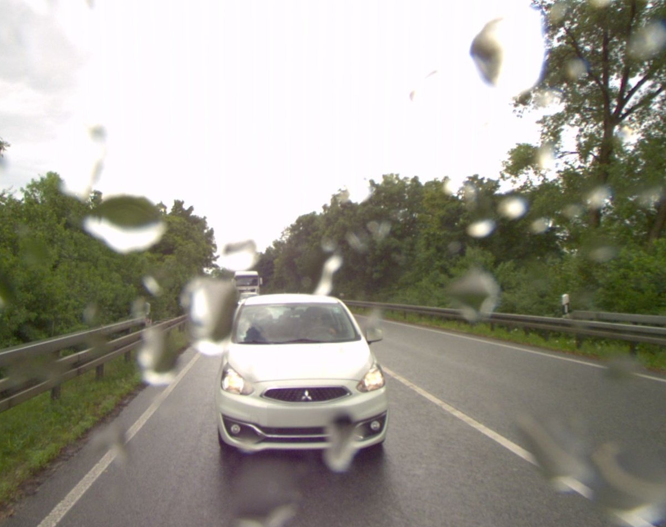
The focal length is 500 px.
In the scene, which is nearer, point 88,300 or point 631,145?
point 88,300

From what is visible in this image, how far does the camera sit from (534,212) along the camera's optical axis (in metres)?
33.5

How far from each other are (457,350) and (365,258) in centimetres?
2882

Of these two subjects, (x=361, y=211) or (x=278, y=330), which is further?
(x=361, y=211)

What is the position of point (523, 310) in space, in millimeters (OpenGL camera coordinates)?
(5954, -1582, -17232)

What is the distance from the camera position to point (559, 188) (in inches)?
1270

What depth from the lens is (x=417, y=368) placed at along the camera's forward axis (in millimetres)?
10483

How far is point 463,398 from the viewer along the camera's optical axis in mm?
7692

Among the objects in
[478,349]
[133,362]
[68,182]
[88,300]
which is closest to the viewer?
[133,362]

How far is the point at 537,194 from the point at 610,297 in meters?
20.8

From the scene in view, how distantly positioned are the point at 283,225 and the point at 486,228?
55.3 meters

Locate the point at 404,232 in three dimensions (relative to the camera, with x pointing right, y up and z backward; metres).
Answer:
(5.02, 2.24, -39.17)

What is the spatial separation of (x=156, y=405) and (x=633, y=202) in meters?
27.8

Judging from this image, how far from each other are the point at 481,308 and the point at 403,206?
62.2ft

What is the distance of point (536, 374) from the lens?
32.0ft

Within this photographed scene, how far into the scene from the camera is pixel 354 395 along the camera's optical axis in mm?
4564

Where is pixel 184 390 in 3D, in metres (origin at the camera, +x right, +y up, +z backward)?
(-2.54, -2.15, -8.11)

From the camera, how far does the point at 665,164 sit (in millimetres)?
25260

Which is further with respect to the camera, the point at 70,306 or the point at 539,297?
the point at 539,297

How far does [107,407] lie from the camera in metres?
6.49

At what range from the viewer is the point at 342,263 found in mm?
44573

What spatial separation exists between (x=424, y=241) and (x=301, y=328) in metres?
28.2

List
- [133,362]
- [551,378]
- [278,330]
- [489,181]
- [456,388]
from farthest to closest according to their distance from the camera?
[489,181] → [133,362] → [551,378] → [456,388] → [278,330]
